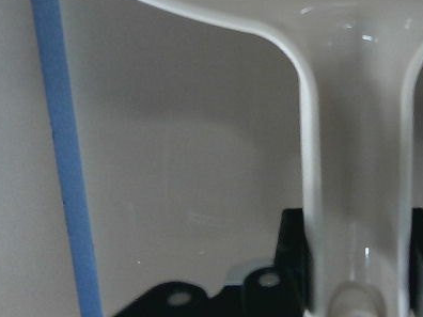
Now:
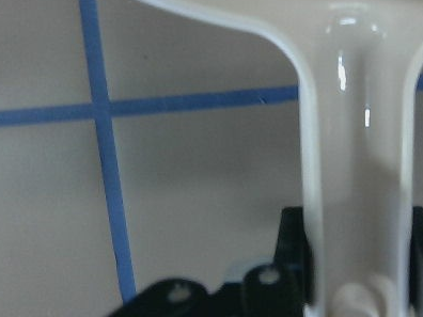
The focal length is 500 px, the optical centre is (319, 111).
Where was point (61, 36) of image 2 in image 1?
[47, 287]
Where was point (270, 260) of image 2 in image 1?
on the gripper
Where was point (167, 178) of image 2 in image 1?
out of view
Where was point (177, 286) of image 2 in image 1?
on the gripper
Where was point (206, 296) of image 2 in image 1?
on the gripper
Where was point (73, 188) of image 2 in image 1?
out of view
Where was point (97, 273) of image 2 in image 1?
out of view
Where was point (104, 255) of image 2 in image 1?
out of view
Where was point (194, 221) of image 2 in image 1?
out of view
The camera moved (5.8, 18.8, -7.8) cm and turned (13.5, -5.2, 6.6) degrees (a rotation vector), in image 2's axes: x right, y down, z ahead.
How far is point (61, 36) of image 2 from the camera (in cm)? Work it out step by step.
Match in image 1: (47, 287)
Lens distortion: small
With the camera's turn undone = (47, 287) rotated by (-13.5, 5.2, -6.6) degrees = (104, 454)
Shift in y = 454 - 36 = 418 px
Pixels from centre = 454 - 111 = 343 px
Depth = (focal length * move down - pixels from centre * move ahead) / shift = (500 * 18.8 - 343 * (-7.8)) / 418 = (9400 - (-2675.4)) / 418 = 12075.4 / 418 = 28.9 cm
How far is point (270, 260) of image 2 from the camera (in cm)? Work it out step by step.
Match in image 1: it moves with the camera, so can't triangulate
Estimated depth ~ 12.2 cm
